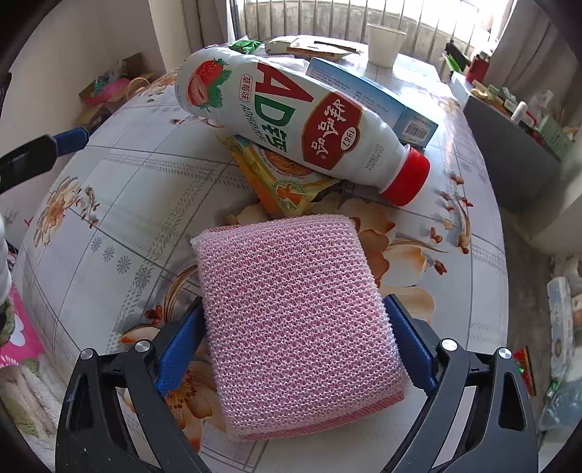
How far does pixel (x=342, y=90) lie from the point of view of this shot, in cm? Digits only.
16.4
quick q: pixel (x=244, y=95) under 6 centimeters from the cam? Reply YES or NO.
NO.
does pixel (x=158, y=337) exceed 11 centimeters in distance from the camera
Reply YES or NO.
NO.
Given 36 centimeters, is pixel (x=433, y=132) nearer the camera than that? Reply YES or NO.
YES.
